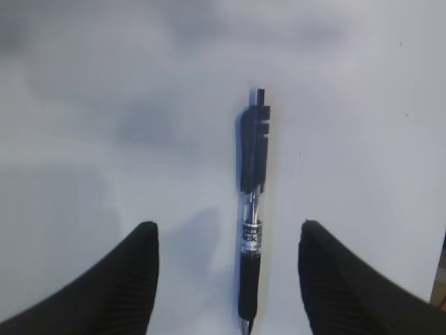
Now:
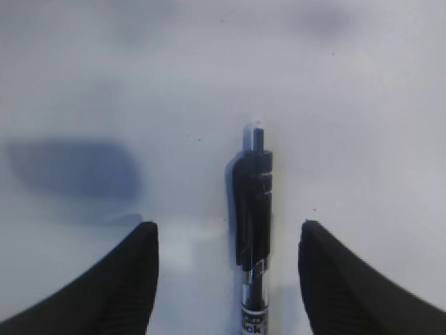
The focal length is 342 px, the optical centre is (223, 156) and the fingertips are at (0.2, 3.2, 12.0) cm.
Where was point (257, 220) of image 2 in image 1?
[257, 155]
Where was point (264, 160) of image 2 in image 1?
[264, 111]
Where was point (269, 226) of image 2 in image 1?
[265, 160]
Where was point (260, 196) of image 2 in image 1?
[260, 136]
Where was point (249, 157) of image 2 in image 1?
[253, 108]
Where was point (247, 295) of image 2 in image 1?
[247, 212]
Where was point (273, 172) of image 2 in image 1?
[270, 121]
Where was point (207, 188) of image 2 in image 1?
[220, 132]
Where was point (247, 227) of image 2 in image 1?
[249, 160]
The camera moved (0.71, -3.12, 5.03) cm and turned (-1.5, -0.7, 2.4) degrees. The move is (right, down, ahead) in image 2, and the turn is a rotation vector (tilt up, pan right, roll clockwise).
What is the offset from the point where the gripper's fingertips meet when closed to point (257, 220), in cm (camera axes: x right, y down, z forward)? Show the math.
Match in image 1: (257, 155)
Lens distortion: small
Without the rotation = (257, 155) rotated by (1.5, 0.7, -2.4) degrees = (261, 145)
Shift in y = 145 - 220 = -75 px
Pixels from centre = 145 - 156 = -11 px
Depth = (focal length * move down - pixels from centre * move ahead) / shift = (342 * (-3.12) - (-11) * 5.03) / (-75) = (-1067.04 - (-55.33)) / (-75) = -1011.71 / (-75) = 13.5 cm
Right of the camera = (x - centre x) * depth / focal length = (257 - 223) * 13.5 / 342 = 1.3 cm
Down from the camera = (y - centre y) * depth / focal length = (220 - 156) * 13.5 / 342 = 2.5 cm
From the fingertips = (right, down, depth) - fingertips = (1.3, 2.5, 13.5) - (0.2, 3.2, 12.0) = (1.1, -0.7, 1.5) cm
Would closing now pinch that exact spot? no
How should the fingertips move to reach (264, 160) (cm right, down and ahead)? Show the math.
Match in image 1: (264, 111)
Lens distortion: small
Without the rotation = (264, 111) rotated by (1.5, 0.7, -2.4) degrees = (266, 100)
Shift in y = 100 - 160 = -60 px
Pixels from centre = 100 - 156 = -56 px
Depth = (focal length * move down - pixels from centre * move ahead) / shift = (342 * (-3.12) - (-56) * 5.03) / (-60) = (-1067.04 - (-281.68)) / (-60) = -785.36 / (-60) = 13.1 cm
Right of the camera = (x - centre x) * depth / focal length = (264 - 223) * 13.1 / 342 = 1.6 cm
Down from the camera = (y - centre y) * depth / focal length = (160 - 156) * 13.1 / 342 = 0.2 cm
From the fingertips = (right, down, depth) - fingertips = (1.6, 0.2, 13.1) - (0.2, 3.2, 12.0) = (1.4, -3.0, 1.1) cm
Would closing now pinch that exact spot? no
